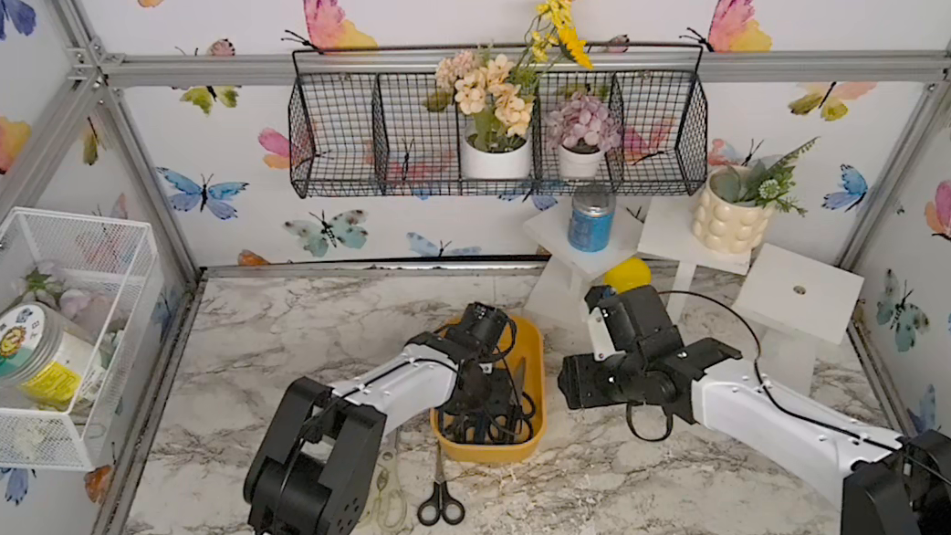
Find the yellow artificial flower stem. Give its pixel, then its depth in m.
(556, 26), 0.833 m
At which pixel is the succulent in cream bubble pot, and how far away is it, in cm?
(736, 205), 87.5 cm
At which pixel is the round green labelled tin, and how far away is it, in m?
(47, 355), 0.645 m
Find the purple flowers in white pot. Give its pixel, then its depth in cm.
(581, 128), 89.6 cm
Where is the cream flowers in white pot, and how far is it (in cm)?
(494, 99), 82.2 cm
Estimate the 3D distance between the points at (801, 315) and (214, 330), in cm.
92.3
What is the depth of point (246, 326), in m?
1.163
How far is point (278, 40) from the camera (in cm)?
95.2
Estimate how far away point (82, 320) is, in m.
0.778
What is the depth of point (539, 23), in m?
0.845
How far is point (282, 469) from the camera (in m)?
0.597
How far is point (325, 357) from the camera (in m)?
1.116
